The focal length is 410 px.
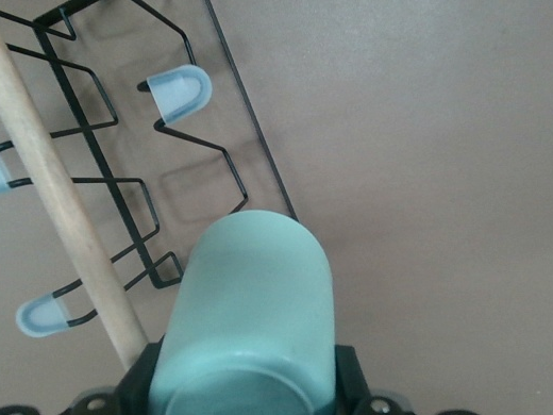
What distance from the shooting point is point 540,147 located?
0.302 metres

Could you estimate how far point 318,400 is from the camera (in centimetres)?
11.4

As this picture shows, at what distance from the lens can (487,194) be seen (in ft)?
1.025

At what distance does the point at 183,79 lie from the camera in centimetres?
17.3

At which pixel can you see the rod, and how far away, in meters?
[33, 149], 0.153 meters

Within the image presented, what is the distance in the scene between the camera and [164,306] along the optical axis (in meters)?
0.358

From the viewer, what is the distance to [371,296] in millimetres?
337

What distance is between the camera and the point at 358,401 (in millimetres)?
116

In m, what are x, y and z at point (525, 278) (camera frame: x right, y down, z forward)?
(0.198, 0.056, 0.322)

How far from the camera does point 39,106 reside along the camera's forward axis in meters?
0.334

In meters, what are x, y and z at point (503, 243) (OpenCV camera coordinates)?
(0.178, 0.028, 0.318)

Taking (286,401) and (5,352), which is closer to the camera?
(286,401)

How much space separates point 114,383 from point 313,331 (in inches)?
12.69

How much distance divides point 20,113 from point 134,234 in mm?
200

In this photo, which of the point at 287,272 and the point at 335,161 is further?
the point at 335,161

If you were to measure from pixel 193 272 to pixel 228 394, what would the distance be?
5.7 centimetres

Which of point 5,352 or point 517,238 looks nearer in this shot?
point 517,238

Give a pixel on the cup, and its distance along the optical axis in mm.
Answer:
(246,330), 116 mm

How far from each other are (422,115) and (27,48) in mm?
311
